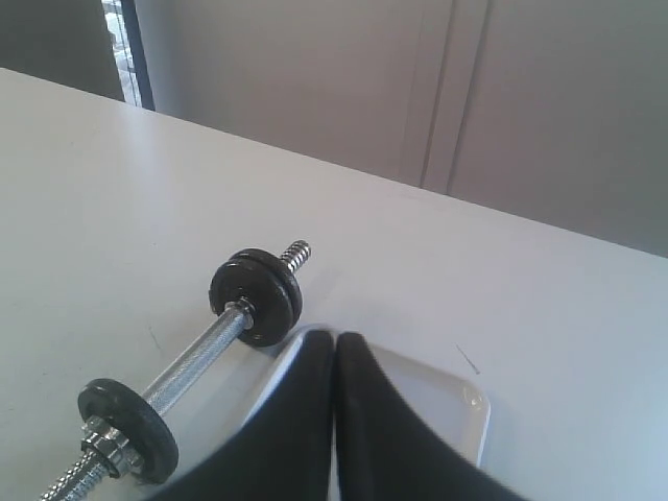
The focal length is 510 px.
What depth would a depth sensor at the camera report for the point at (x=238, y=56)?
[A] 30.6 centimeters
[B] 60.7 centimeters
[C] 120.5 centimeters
C
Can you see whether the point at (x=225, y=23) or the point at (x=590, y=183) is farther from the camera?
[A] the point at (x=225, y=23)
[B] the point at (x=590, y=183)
A
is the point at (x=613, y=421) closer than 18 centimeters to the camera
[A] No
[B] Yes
A
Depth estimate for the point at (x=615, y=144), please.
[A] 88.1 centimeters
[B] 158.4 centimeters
A
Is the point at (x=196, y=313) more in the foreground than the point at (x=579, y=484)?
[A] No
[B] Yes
A
